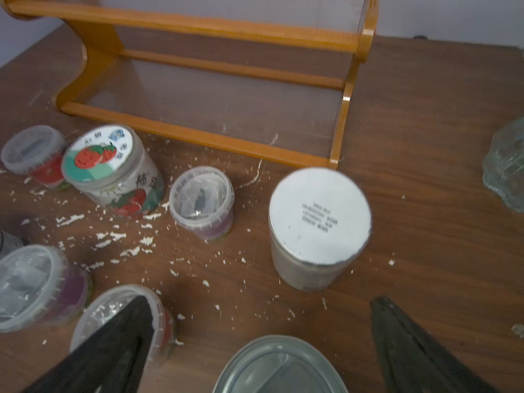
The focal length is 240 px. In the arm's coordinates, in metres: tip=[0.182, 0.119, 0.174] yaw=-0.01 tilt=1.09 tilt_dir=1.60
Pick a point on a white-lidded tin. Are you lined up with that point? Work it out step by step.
White-lidded tin: pixel (318, 207)
Going straight down, the gripper lands at: (269, 340)
Gap right in the picture ≈ 0.045 m
Gap up in the picture ≈ 0.084 m
Picture right, in the arm's axes = (cos(yaw), sin(yaw)) = (cos(-0.01), sin(-0.01)) = (1.000, -0.010)
Picture up, in the arm's axes = (-sin(yaw), cos(yaw)) = (0.010, 1.000)
Move = gap right · picture right + gap up · picture up = 0.045 · (1.000, -0.010) + 0.084 · (0.010, 1.000) = (0.046, 0.084) m
Target = tip + move = (0.182, 0.119) + (0.046, 0.084) = (0.228, 0.203) m
Length of the move = √(0.046² + 0.084²) = 0.096 m
Lined up (within 0.02 m)? 0.096 ≥ 0.02, so no
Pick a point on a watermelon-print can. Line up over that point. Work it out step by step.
Watermelon-print can: pixel (108, 166)
Going straight down, the gripper lands at: (269, 340)
Gap right in the picture ≈ -0.168 m
Gap up in the picture ≈ 0.141 m
Picture right, in the arm's axes = (cos(yaw), sin(yaw)) = (cos(-0.01), sin(-0.01)) = (1.000, -0.010)
Picture up, in the arm's axes = (-sin(yaw), cos(yaw)) = (0.010, 1.000)
Move = gap right · picture right + gap up · picture up = -0.168 · (1.000, -0.010) + 0.141 · (0.010, 1.000) = (-0.167, 0.143) m
Target = tip + move = (0.182, 0.119) + (-0.167, 0.143) = (0.015, 0.262) m
Length of the move = √((-0.167)² + 0.143²) = 0.220 m
Lined up before the move (within 0.02 m)? 0.220 ≥ 0.02, so no
